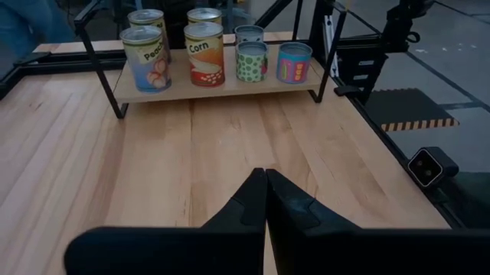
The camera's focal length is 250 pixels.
- Does the corn can at [204, 52] stay within the width that fits between gripper fingers opened to 9 cm? (yes/no)
= yes
- For the peach can at [145, 59] to reach the location of the corn can at [204, 52], what distances along the camera's left/right, up/down and forward/back are needed? Report lengths in centimeters. No need to be exact.
= right by 10, then up by 1, then forward by 1
- The peach can at [145, 59] narrower than 9.7 cm? (yes/no)
= yes
